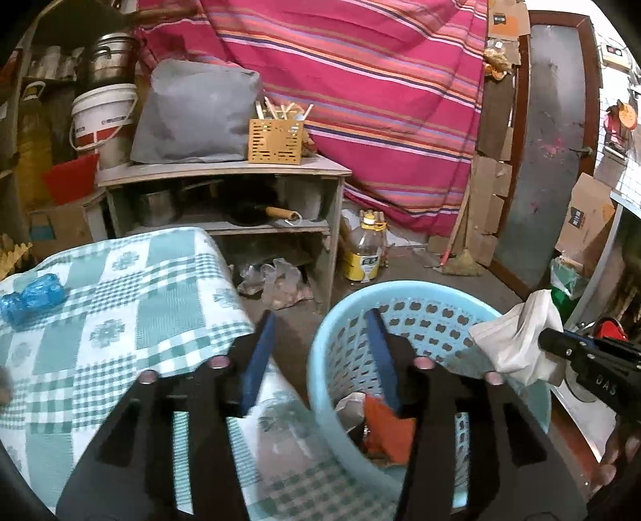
* **true distance the spot at pixel (284, 133) to the spot at pixel (322, 239):** 37.7 centimetres
* **farther from lens, the spot at pixel (155, 85) or the spot at pixel (443, 392):** The spot at pixel (155, 85)
* **Euclidean distance the spot at pixel (443, 392) to the spot at pixel (155, 85):** 93.0 centimetres
